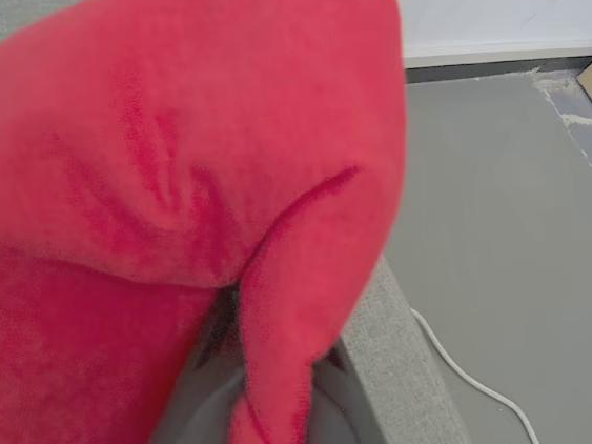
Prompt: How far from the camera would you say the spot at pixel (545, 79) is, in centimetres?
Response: about 90.0 centimetres

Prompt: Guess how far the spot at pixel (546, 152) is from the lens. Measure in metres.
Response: about 0.805 metres

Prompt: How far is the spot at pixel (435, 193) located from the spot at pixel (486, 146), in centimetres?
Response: about 13.4 centimetres

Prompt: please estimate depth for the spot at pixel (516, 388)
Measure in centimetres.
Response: about 60.7 centimetres

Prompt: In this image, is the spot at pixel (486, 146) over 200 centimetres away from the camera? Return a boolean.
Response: false

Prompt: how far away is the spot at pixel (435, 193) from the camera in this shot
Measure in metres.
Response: about 0.705 metres

